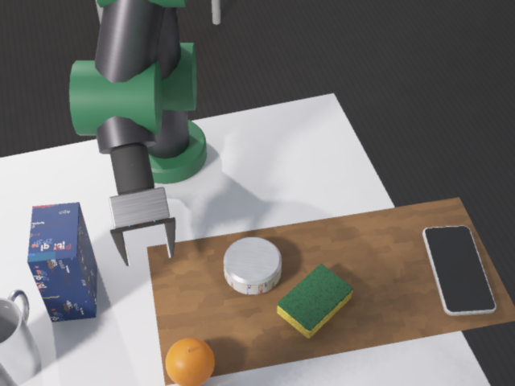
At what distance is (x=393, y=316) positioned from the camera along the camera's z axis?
3.375ft

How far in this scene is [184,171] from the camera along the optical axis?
1.171m

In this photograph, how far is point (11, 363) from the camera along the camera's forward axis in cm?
91.2

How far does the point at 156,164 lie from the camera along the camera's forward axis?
3.829 ft

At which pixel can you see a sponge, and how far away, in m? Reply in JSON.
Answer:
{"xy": [315, 300], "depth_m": 1.013}

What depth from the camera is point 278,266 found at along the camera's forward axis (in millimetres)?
1042

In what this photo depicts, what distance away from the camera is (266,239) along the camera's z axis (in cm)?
111.5

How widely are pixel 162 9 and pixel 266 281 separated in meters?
0.401

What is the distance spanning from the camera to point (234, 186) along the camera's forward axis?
118.4cm

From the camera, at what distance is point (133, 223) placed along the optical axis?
954mm

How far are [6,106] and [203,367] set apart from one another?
1549 mm

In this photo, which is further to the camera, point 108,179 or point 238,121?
point 238,121

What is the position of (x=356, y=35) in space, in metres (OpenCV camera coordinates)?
(0.340, -0.538, 2.454)

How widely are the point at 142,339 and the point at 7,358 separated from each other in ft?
0.600

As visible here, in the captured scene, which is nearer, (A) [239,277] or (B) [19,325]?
(B) [19,325]

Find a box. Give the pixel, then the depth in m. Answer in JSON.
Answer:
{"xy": [63, 261], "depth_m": 0.911}

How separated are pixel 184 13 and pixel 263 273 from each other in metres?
1.692

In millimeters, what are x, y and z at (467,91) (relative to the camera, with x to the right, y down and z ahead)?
(666, -323, 2277)

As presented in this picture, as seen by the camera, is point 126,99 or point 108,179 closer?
point 126,99
